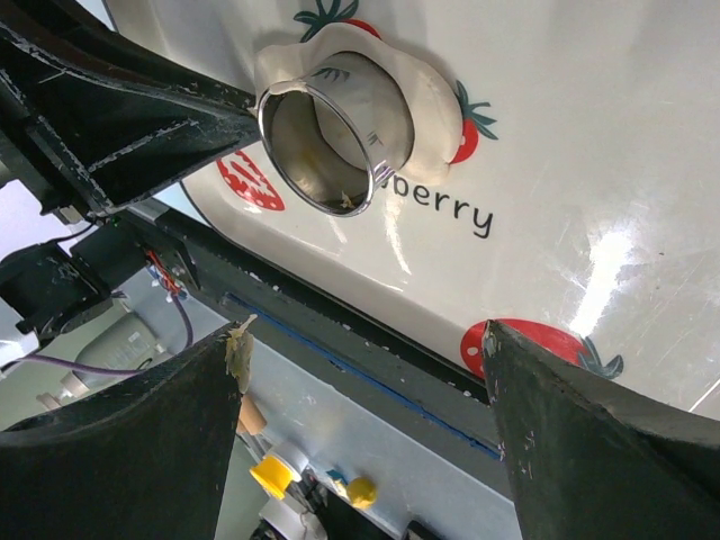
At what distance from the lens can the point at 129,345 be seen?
34.83 inches

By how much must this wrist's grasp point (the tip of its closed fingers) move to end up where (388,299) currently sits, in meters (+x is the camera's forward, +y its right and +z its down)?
(0.154, 0.017, 0.001)

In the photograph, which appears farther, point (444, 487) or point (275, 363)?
point (275, 363)

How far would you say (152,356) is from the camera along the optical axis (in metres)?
0.940

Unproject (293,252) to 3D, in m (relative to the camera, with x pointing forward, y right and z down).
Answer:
(0.342, -0.047, -0.012)

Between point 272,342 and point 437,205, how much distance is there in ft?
1.032

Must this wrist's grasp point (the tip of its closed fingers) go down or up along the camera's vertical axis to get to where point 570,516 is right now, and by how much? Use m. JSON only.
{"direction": "down", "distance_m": 0.026}

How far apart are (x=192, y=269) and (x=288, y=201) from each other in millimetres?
245

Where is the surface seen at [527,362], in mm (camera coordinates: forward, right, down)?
(107, 37, 21)

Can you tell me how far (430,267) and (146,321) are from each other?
762 mm

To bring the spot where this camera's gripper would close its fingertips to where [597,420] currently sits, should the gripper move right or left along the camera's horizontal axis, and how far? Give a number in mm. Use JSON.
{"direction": "right", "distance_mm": 36}

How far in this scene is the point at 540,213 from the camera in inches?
7.50

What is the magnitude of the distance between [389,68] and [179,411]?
0.488 ft

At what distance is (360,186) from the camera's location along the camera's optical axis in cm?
21.9

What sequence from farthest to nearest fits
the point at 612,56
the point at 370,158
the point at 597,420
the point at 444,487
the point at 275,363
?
the point at 275,363 → the point at 444,487 → the point at 370,158 → the point at 612,56 → the point at 597,420

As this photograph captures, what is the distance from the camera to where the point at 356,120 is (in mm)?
179

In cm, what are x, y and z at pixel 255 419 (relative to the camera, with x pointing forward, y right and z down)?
(74.7, -16.1, 23.1)

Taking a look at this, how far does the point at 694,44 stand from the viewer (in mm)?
125

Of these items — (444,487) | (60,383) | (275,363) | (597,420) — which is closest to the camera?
(597,420)

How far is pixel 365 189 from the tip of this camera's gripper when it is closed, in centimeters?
8.5

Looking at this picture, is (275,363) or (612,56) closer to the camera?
(612,56)

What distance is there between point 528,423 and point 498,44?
0.396 feet

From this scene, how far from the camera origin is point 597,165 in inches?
6.43

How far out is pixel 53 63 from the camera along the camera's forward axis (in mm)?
186

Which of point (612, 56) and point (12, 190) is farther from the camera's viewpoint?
point (12, 190)

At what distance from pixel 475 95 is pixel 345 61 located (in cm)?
5.5

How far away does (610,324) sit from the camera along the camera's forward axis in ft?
0.668
